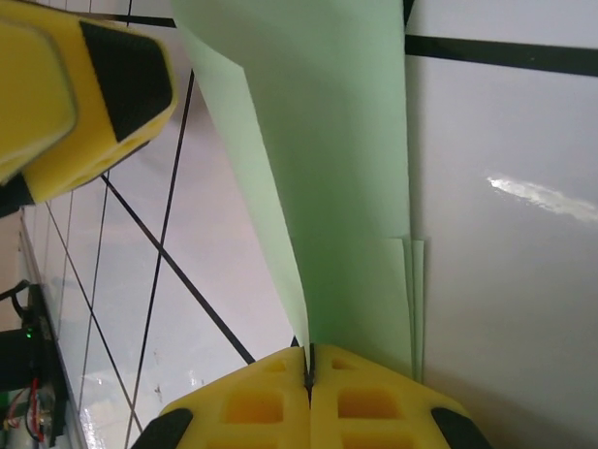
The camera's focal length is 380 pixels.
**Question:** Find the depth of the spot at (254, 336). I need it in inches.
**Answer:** 4.9

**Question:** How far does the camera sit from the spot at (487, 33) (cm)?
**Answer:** 6.9

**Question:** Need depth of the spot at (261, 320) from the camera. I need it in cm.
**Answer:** 12.2

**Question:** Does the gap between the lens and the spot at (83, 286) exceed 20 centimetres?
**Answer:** Yes.

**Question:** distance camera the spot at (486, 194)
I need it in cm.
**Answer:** 6.9

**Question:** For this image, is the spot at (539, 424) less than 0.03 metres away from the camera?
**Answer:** No.

